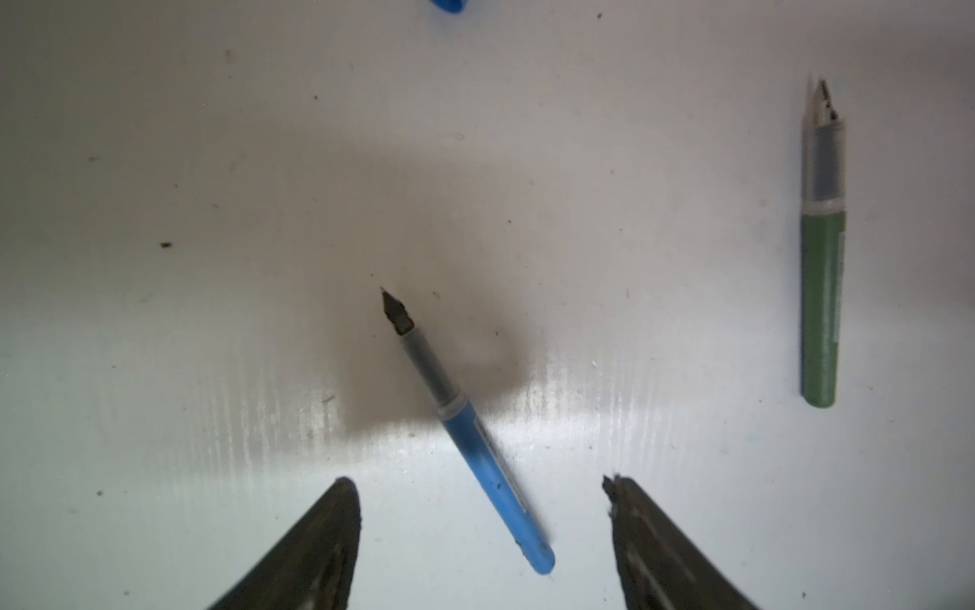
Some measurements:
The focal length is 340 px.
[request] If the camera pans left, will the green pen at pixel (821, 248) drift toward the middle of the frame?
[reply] no
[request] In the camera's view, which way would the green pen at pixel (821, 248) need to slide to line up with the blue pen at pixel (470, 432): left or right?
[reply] left
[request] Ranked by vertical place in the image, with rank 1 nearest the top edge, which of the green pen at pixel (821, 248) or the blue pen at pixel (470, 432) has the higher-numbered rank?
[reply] the blue pen
